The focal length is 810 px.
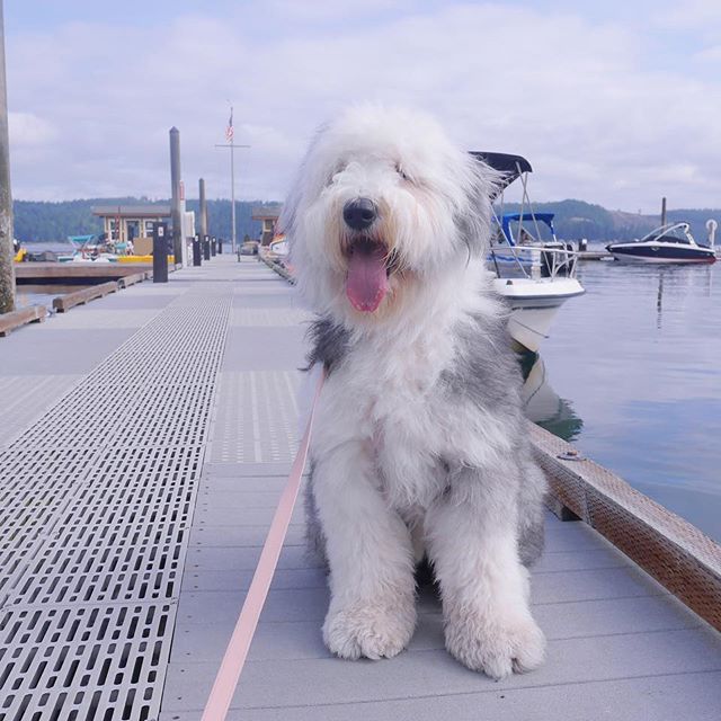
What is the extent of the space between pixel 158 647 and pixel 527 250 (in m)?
11.5

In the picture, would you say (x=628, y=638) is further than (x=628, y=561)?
No

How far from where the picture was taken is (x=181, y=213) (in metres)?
30.4

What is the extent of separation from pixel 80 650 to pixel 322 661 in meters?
0.75

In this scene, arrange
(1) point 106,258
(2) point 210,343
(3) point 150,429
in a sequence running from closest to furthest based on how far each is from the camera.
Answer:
(3) point 150,429, (2) point 210,343, (1) point 106,258

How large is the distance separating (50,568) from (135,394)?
3330mm

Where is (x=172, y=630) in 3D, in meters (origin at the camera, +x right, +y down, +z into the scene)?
(-0.61, 0.87, 2.62)

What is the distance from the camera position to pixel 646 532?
296 centimetres

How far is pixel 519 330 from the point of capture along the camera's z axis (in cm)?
1211

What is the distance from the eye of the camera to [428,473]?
248 cm

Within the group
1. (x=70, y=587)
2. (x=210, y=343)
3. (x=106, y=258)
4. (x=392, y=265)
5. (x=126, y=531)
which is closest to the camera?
(x=392, y=265)

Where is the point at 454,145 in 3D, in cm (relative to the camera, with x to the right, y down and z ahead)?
(29, -67, 253)

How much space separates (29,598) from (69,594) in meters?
0.13

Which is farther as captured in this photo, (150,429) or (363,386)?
(150,429)

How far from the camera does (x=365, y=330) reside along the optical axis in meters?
2.50

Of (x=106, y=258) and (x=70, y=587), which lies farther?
(x=106, y=258)

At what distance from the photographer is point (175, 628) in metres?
2.64

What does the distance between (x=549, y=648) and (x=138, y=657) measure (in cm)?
125

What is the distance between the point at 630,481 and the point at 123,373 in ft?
14.5

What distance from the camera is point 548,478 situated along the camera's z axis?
386 centimetres

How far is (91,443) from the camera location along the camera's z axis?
16.2 ft

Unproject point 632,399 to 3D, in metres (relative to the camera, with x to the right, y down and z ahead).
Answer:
(3.09, 0.44, 9.22)

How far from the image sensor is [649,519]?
3008 mm
